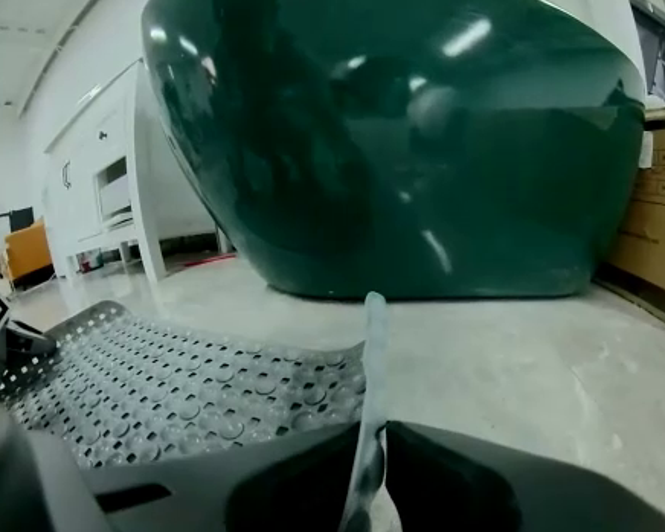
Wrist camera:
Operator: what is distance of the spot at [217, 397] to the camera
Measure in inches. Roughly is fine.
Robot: Close to 8 inches.
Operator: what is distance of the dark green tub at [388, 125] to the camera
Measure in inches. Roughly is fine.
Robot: Close to 10 inches.
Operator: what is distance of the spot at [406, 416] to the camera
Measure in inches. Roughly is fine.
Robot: Close to 7 inches.
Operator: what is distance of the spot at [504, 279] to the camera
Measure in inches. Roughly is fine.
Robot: Close to 13 inches.
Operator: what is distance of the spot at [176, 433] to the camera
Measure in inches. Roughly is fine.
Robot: Close to 6 inches.
